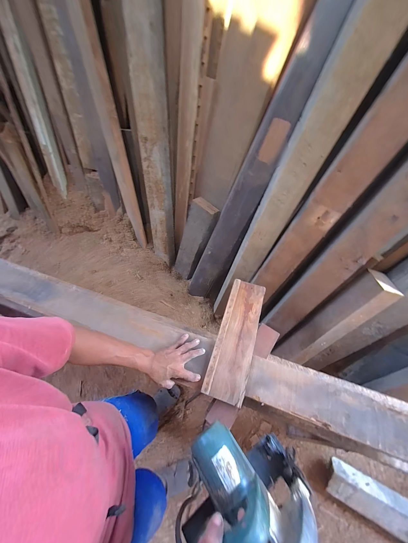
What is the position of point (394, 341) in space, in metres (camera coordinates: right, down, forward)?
(0.854, 0.315, 0.854)

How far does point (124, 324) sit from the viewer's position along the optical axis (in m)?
0.658

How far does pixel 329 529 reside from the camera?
828 mm

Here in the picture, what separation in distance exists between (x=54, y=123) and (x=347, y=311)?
1545 mm

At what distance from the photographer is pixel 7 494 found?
177 millimetres

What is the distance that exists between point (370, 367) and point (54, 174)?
6.667 feet

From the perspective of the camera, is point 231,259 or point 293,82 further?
point 231,259

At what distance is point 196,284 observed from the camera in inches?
46.95

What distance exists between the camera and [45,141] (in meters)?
1.004

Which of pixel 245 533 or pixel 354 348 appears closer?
pixel 245 533

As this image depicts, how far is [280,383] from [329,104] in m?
0.805

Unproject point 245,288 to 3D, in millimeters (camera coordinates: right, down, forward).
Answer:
(159, 63, 718)

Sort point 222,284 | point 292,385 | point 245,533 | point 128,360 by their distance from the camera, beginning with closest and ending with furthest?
point 245,533 < point 128,360 < point 292,385 < point 222,284

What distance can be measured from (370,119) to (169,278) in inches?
43.57

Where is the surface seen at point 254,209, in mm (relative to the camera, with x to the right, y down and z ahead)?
(219, -274, 831)

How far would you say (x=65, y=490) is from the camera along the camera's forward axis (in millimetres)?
238

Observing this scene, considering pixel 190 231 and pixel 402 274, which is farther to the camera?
pixel 190 231

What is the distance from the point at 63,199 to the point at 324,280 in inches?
61.90

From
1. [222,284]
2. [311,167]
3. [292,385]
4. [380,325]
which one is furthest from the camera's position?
[222,284]

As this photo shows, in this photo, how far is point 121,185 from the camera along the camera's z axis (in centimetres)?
110.4

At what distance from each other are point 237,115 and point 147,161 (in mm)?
428

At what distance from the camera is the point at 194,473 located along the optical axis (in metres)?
0.902

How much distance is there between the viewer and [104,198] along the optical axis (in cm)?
119.8
